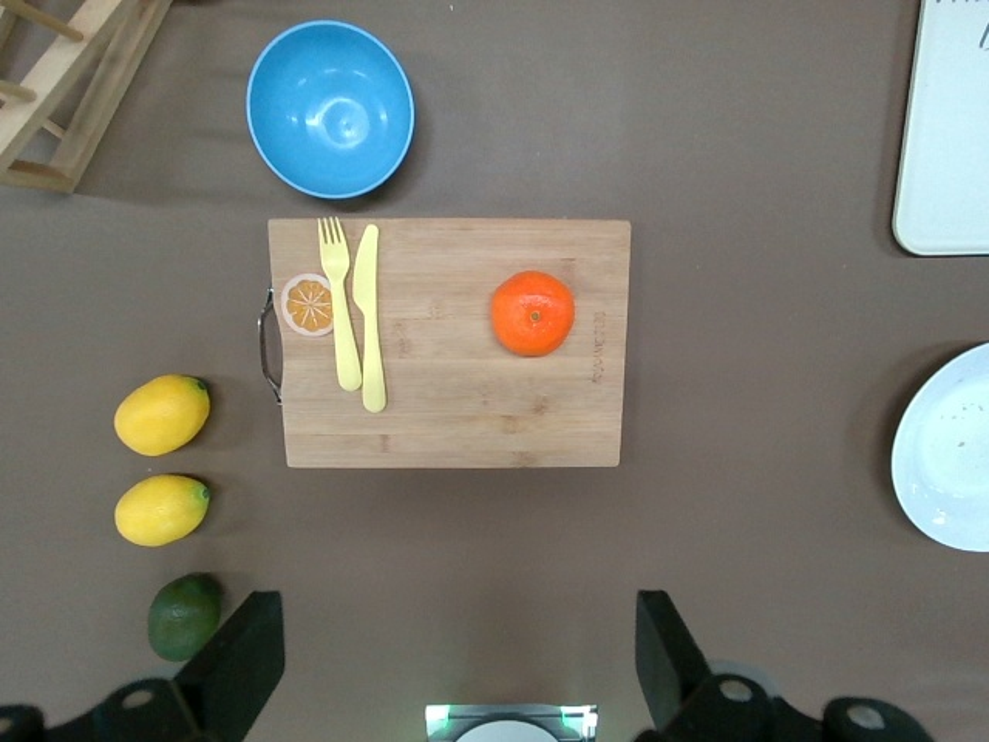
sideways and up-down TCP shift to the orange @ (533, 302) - right by 4 centimetres, up by 10 centimetres
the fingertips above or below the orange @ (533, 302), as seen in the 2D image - below
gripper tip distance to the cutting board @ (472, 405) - 42 centimetres
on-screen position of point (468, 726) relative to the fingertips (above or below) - below
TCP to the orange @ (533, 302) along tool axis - 35 centimetres
